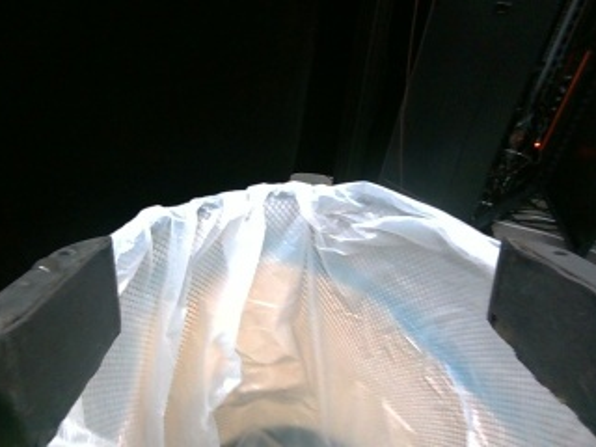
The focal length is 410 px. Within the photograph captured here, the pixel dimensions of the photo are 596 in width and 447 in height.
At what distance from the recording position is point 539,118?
184.3 centimetres

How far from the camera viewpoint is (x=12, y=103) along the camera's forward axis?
0.785 m

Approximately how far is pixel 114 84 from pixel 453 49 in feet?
3.541

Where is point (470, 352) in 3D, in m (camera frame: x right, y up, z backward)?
(0.103, -0.078, -0.253)

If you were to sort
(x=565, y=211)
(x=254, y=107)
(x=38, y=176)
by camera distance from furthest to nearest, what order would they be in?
(x=565, y=211)
(x=254, y=107)
(x=38, y=176)

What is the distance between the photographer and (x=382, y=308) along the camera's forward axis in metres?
0.291

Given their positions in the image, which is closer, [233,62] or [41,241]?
[41,241]

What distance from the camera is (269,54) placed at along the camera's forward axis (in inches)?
47.22

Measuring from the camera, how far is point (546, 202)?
1930mm

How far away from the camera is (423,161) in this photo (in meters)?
1.636

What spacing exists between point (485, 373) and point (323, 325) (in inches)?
4.36

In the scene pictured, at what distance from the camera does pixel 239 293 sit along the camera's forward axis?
9.92 inches

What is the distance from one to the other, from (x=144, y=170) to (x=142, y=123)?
135mm

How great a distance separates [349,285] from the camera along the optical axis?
0.292 m

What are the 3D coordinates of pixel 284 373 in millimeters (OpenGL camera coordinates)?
(-11, -112, -303)

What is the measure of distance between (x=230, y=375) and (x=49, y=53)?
0.842 metres

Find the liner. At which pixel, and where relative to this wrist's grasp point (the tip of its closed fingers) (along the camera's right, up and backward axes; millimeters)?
[319,308], offset (16, -57, -190)

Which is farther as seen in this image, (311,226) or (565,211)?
(565,211)
